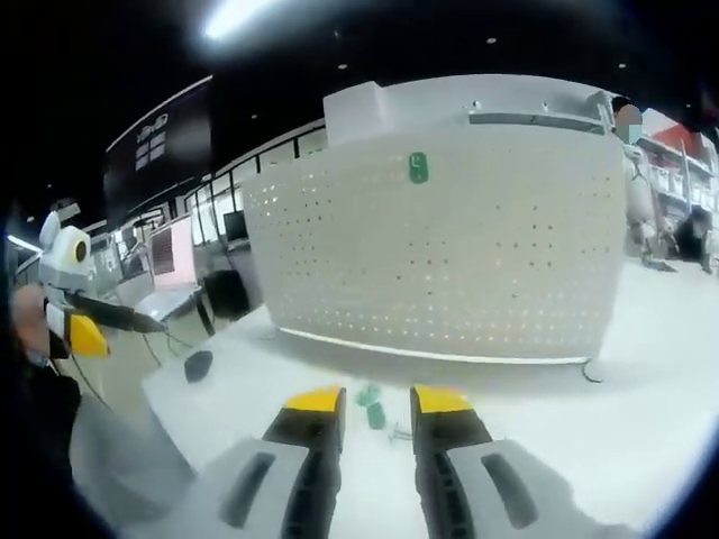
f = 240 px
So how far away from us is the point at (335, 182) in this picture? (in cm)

It's roughly 36.0 cm from the lens.

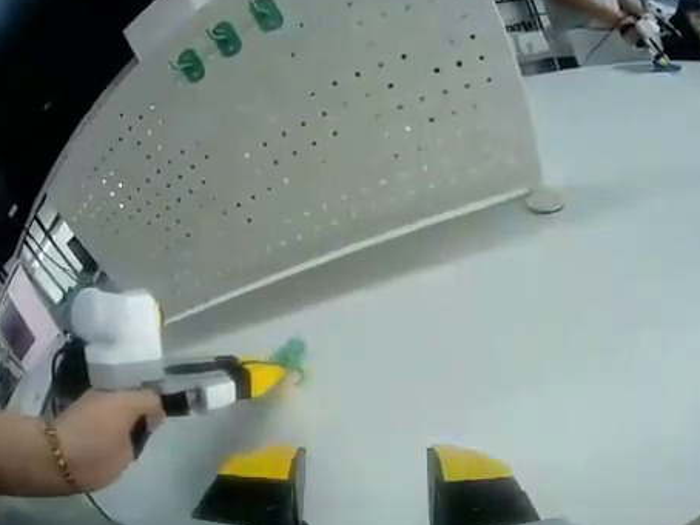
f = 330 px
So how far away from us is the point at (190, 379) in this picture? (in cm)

It's roughly 24.5 cm from the lens.

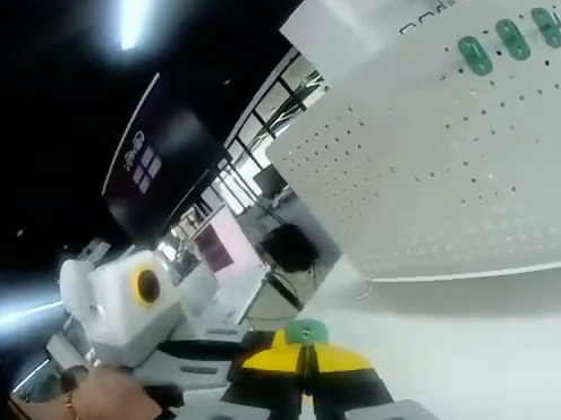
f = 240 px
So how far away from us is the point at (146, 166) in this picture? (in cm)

It's roughly 67.9 cm from the lens.

